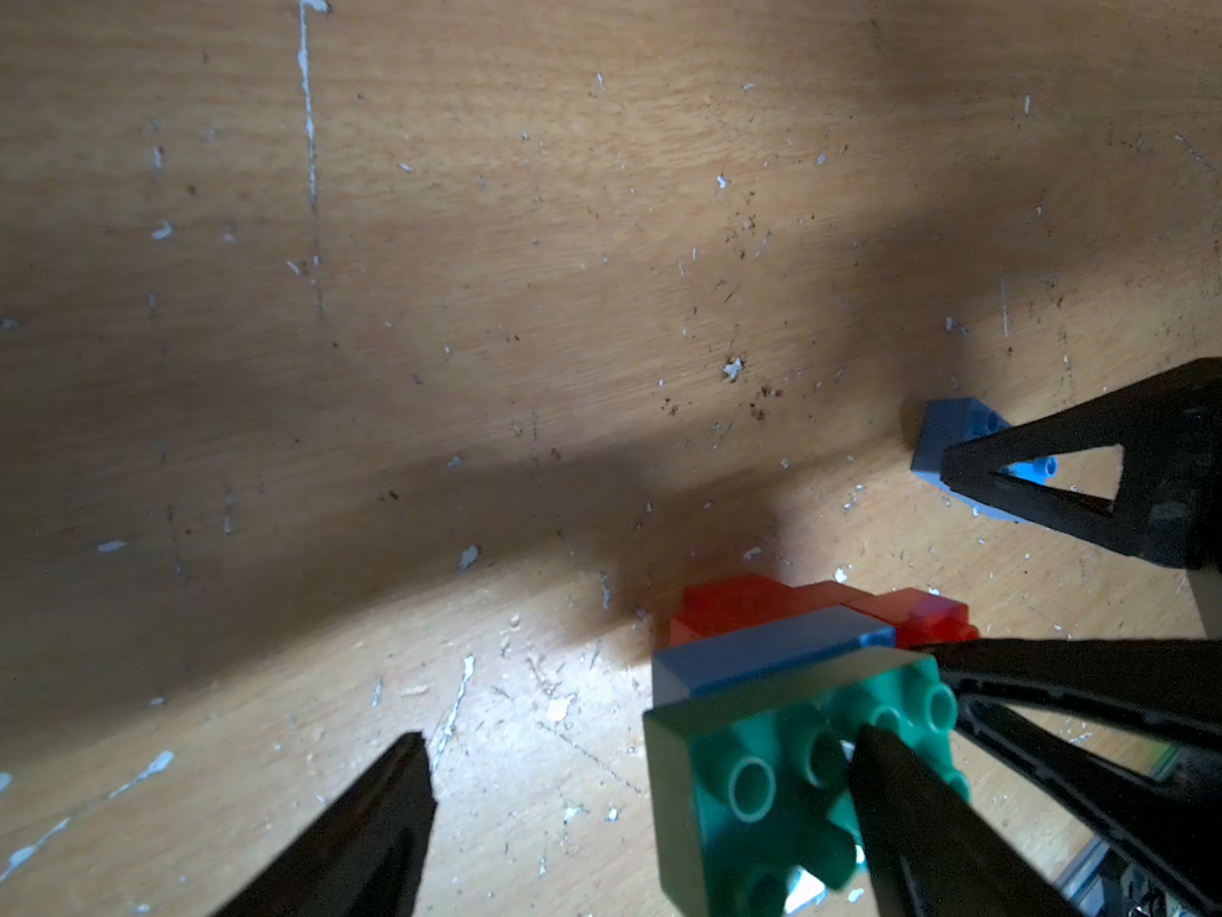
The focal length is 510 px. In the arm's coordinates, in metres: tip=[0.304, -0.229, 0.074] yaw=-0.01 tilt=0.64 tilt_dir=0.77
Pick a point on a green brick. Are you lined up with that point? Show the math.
Green brick: at (746, 759)
Spot straight below the gripper: (631, 754)
Error right in the picture ≈ 0.009 m
Error up in the picture ≈ 0.008 m
Picture right, in the arm's axes = (cos(yaw), sin(yaw)) = (cos(-0.01), sin(-0.01)) = (1.000, -0.010)
Picture up, in the arm's axes = (-sin(yaw), cos(yaw)) = (0.010, 1.000)
Move = error right · picture right + error up · picture up = 0.009 · (1.000, -0.010) + 0.008 · (0.010, 1.000) = (0.009, 0.008) m
Goal = tip + move = (0.304, -0.229) + (0.009, 0.008) = (0.313, -0.221) m
Length of the move = √(0.009² + 0.008²) = 0.012 m
Lined up (within 0.02 m)? 0.012 < 0.02, so yes
